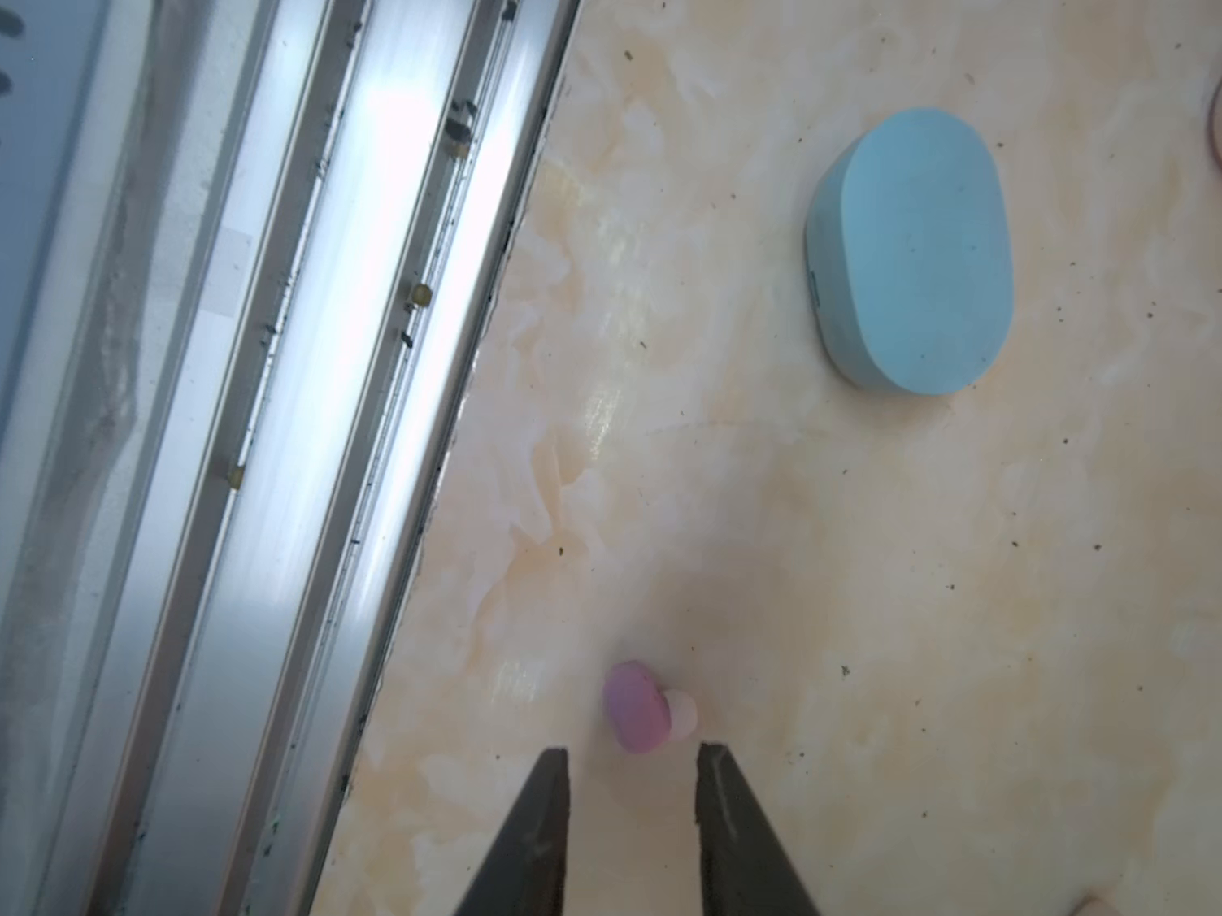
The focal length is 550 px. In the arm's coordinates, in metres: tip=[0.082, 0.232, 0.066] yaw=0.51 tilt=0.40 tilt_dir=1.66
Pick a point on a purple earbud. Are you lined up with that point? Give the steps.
Purple earbud: pixel (637, 708)
Going straight down, the gripper lands at: (597, 649)
Gap right in the image ~ 0.009 m
Gap up in the image ~ -0.010 m
Image right, in the arm's axes = (cos(yaw), sin(yaw)) = (cos(0.51), sin(0.51)) = (0.873, 0.488)
Image up, in the arm's axes = (-sin(yaw), cos(yaw)) = (-0.488, 0.873)
Move = gap right * image right + gap up * image up = 0.009 * (0.873, 0.488) + (-0.010) * (-0.488, 0.873) = (0.013, -0.004) m
Target = tip + move = (0.082, 0.232) + (0.013, -0.004) = (0.095, 0.228) m
Distance to move = sqrt(0.013**2 + (-0.004)**2) = 0.014 m
Lined up (within 0.02 m)? 0.014 < 0.02, so yes
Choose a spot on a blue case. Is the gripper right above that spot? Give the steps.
Blue case: pixel (911, 249)
Going straight down, the gripper lands at: (597, 649)
Gap right in the image ~ 0.066 m
Gap up in the image ~ 0.094 m
Image right, in the arm's axes = (cos(yaw), sin(yaw)) = (cos(0.51), sin(0.51)) = (0.873, 0.488)
Image up, in the arm's axes = (-sin(yaw), cos(yaw)) = (-0.488, 0.873)
Move = gap right * image right + gap up * image up = 0.066 * (0.873, 0.488) + 0.094 * (-0.488, 0.873) = (0.012, 0.114) m
Target = tip + move = (0.082, 0.232) + (0.012, 0.114) = (0.094, 0.346) m
Distance to move = sqrt(0.012**2 + 0.114**2) = 0.115 m
Lined up (within 0.02 m)? 0.115 >= 0.02, so no
